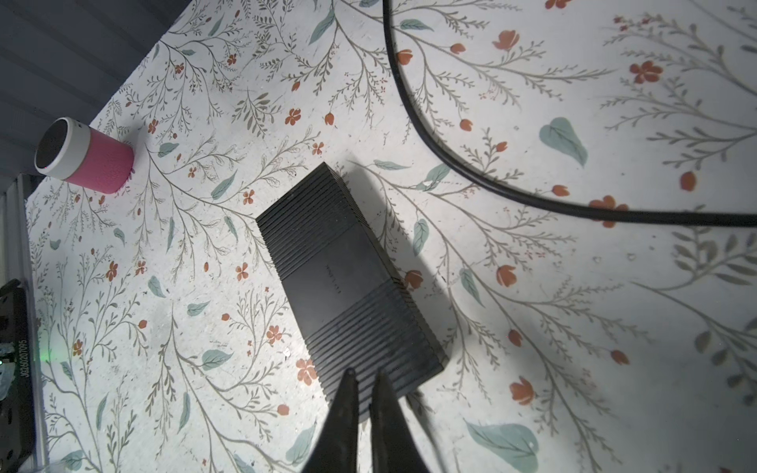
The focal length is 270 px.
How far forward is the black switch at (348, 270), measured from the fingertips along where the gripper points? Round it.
7 cm
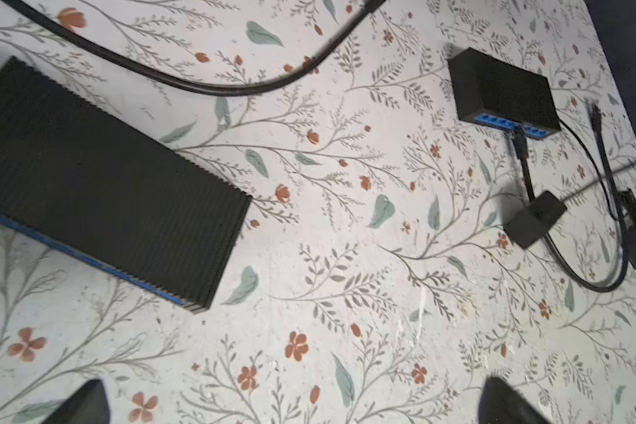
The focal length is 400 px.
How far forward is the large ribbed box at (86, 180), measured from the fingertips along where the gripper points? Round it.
11 cm
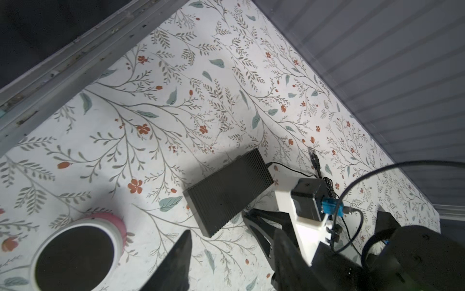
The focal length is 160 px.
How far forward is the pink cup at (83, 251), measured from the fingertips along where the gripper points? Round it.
3 cm
